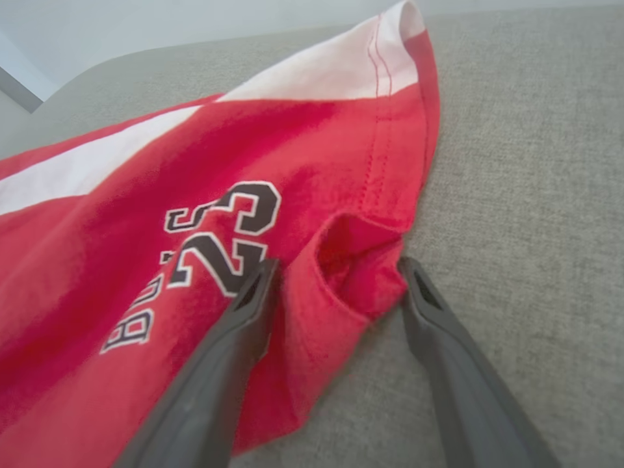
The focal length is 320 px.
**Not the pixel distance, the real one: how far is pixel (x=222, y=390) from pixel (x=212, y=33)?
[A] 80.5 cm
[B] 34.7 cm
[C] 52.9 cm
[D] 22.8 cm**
C

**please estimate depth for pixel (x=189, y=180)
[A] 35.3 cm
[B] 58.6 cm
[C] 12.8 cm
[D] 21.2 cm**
C

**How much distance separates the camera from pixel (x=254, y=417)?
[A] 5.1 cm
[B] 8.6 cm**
B

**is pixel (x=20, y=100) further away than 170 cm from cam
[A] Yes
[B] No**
B

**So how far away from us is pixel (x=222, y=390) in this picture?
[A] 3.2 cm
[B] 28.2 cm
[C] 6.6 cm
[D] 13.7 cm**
C

